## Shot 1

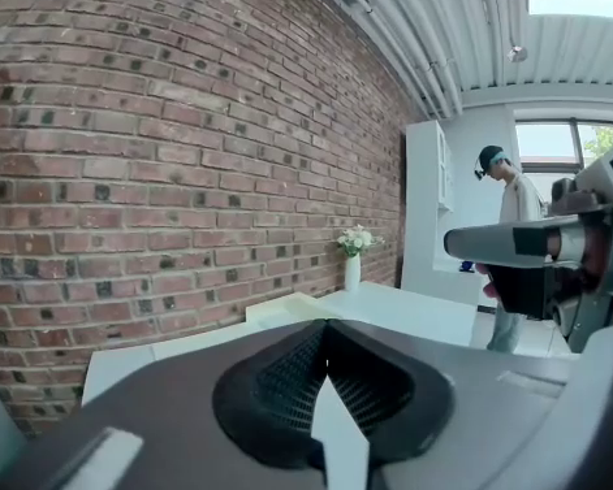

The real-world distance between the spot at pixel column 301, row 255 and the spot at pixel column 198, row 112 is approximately 24.3 inches.
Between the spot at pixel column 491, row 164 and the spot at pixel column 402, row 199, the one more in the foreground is the spot at pixel column 491, row 164.
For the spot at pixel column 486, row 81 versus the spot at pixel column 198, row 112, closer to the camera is the spot at pixel column 198, row 112.
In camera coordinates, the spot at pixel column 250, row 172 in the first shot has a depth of 24.0 inches.
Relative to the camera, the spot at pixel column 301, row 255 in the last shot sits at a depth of 31.8 inches.
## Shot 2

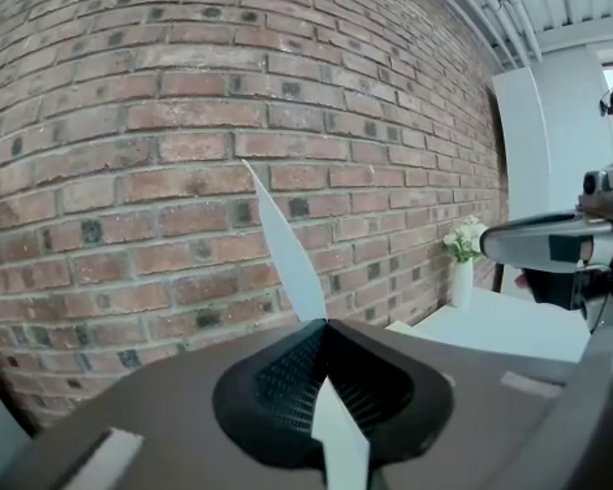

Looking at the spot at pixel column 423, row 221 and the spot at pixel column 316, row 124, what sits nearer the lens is the spot at pixel column 316, row 124.
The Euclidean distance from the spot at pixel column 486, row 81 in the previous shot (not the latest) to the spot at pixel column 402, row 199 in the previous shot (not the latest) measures 82.7 inches.
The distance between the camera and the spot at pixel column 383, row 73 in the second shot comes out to 15.3 inches.
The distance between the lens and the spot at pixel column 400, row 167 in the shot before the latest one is 55.3 inches.
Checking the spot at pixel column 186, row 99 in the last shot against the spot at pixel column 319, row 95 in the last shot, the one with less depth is the spot at pixel column 186, row 99 in the last shot.
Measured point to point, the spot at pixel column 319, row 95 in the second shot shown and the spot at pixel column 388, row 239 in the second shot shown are 14.9 inches apart.
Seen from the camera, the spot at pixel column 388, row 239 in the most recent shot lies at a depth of 18.7 inches.
